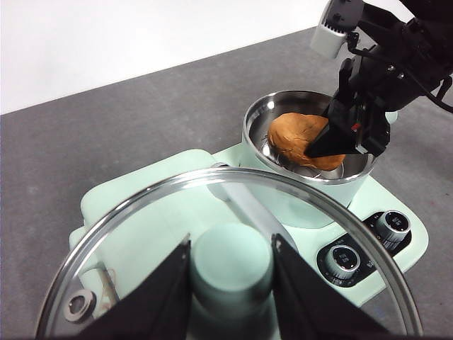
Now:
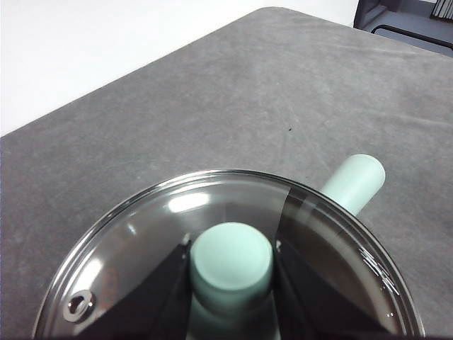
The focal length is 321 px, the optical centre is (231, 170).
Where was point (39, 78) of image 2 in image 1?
[204, 35]
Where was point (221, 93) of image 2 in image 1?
[311, 69]
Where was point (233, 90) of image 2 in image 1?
[320, 69]
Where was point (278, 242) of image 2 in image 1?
on the gripper
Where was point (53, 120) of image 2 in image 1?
[204, 64]
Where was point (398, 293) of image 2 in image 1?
moved
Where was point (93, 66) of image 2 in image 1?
[233, 35]
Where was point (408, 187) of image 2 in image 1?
[422, 149]
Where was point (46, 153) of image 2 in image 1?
[200, 81]
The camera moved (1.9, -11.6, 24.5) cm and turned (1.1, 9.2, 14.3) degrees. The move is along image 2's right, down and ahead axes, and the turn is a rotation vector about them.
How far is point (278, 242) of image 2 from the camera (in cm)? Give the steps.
Same point in image 1: it moves with the camera, so can't triangulate
Depth by eye ≈ 11.4 cm
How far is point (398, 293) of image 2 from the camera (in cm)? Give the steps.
Same point in image 1: it moved, so can't triangulate
Depth by eye ≈ 14.2 cm
